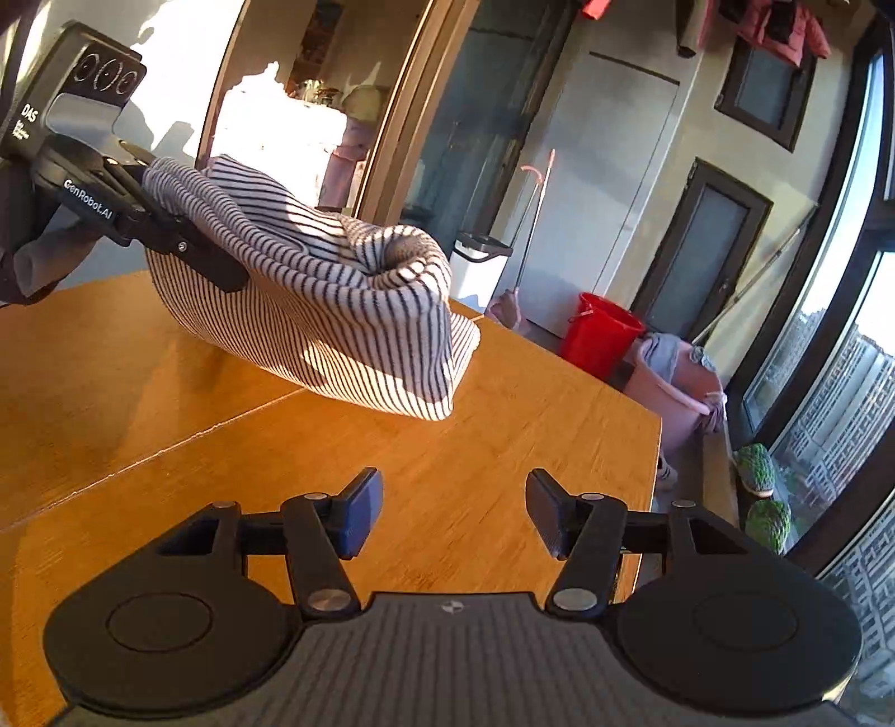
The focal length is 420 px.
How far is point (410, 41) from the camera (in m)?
1.119
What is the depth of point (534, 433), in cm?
36.9
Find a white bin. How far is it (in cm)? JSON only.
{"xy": [480, 256], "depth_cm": 170.2}
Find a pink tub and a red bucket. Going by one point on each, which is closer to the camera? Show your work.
Pink tub: at (678, 405), depth ≈ 139.9 cm
Red bucket: at (601, 334), depth ≈ 177.8 cm
Comparison: 139.9 < 177.8
Closer: pink tub
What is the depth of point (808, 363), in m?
1.036
